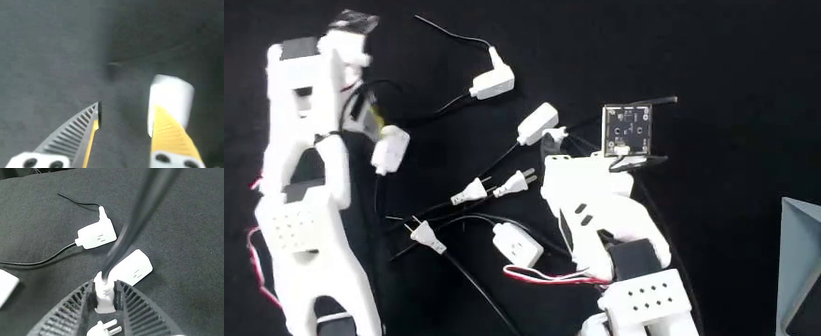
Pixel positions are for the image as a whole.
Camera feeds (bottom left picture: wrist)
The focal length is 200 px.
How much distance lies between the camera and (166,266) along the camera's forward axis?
0.231m

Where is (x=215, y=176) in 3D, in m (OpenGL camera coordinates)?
(0.151, 0.110, -0.288)

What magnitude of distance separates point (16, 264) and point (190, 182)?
282 mm

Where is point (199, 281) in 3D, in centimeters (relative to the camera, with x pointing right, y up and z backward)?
(9.4, -3.2, -21.2)

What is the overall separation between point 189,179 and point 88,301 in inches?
10.28

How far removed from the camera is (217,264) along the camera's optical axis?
8.54 inches

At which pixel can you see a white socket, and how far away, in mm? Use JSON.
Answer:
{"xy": [132, 267], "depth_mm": 221}

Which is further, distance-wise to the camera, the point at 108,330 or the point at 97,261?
the point at 97,261

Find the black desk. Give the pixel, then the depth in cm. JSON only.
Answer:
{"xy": [206, 230], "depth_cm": 24.3}

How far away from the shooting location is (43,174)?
1.333 ft

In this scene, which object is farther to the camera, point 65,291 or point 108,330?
point 65,291

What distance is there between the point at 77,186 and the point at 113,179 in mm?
67

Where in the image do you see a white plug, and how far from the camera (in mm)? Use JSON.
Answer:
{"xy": [103, 299], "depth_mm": 124}

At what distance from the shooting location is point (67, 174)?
1.260ft

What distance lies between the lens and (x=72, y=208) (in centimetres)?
32.7

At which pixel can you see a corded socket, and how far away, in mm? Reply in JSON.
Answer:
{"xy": [96, 236], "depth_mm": 264}

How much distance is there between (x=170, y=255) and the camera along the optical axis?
0.237 m

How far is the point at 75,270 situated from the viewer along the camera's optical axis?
0.261 metres

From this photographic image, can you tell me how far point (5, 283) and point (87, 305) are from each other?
187 mm

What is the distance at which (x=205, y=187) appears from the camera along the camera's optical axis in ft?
0.921

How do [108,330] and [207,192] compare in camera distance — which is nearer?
[108,330]
